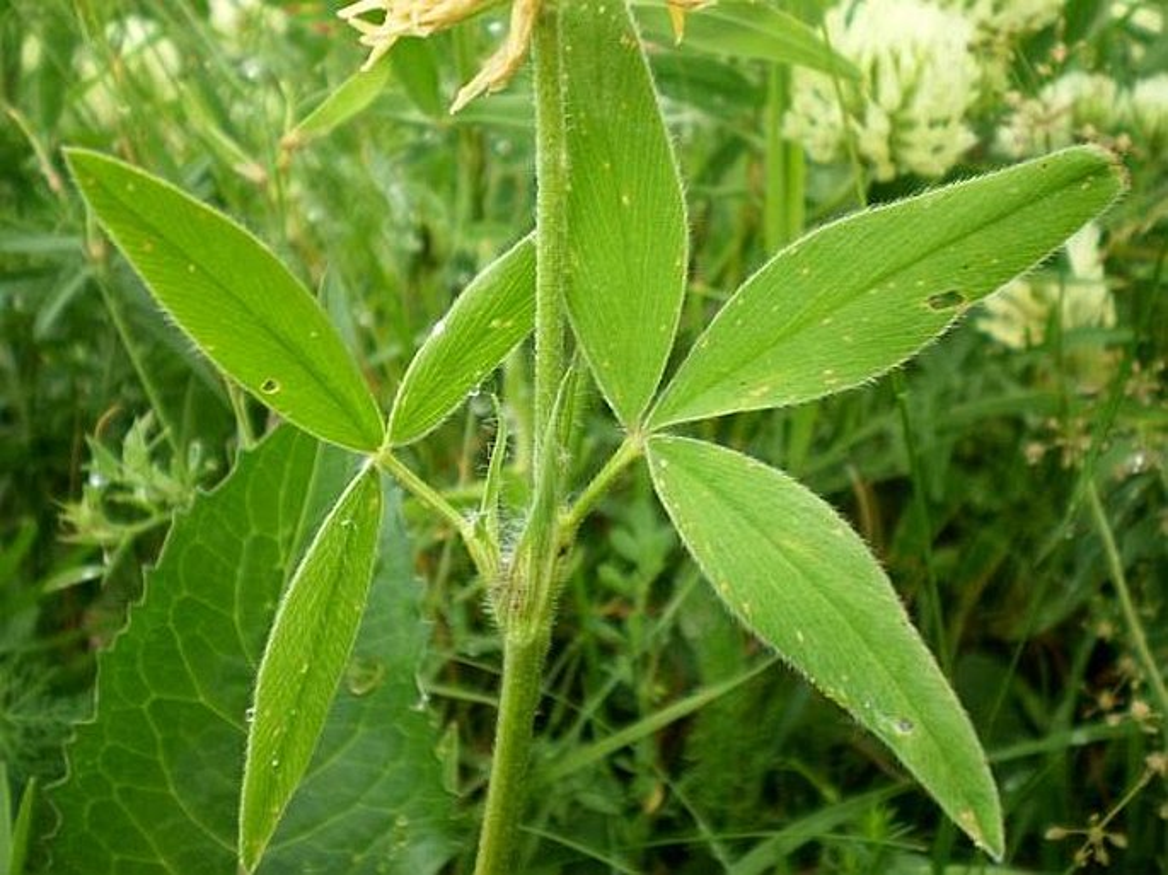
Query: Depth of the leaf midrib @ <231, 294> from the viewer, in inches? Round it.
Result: Estimated at 9 inches.
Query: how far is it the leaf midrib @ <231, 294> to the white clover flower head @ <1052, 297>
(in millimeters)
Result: Roughly 165 millimeters in a straight line.
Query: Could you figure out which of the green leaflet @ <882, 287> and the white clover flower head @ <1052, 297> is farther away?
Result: The white clover flower head is further away.
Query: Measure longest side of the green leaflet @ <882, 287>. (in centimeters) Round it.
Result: 4 centimeters, roughly.
